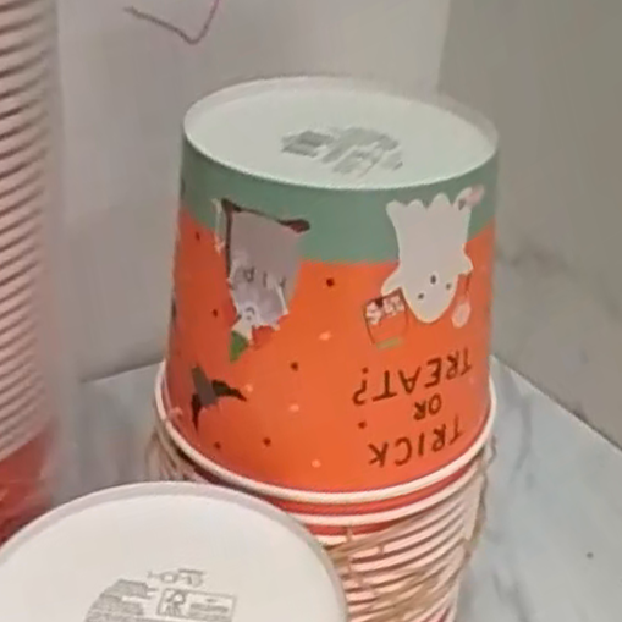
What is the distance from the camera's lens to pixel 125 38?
59.0cm

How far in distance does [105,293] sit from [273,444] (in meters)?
0.33

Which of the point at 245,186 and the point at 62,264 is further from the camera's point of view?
the point at 62,264

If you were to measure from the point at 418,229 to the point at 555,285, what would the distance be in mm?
411

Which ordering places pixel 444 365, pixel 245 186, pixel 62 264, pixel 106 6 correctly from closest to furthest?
pixel 245 186 → pixel 444 365 → pixel 106 6 → pixel 62 264

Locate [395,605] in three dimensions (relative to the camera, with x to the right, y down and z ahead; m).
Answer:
(0.040, 0.140, 0.444)

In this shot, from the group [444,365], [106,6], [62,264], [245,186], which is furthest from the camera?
[62,264]

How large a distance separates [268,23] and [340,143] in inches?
9.83

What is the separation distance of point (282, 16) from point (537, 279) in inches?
11.08

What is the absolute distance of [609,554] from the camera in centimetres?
58.5

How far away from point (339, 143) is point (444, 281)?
0.08 m

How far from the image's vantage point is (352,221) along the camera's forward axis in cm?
34.5

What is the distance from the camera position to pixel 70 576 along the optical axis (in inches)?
13.61

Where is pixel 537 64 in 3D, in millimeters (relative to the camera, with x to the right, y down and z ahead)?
(168, -183, 712)

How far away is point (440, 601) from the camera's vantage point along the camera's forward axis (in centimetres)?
46.2

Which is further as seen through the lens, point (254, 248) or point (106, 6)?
point (106, 6)

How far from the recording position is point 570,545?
58.6 centimetres

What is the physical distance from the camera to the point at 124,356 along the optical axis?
728 mm

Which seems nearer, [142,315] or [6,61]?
[6,61]

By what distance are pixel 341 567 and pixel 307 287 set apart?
13.8 centimetres

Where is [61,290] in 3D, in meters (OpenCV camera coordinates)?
(-0.175, -0.014, 0.677)

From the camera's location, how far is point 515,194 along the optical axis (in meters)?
0.75

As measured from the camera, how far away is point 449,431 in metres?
0.41
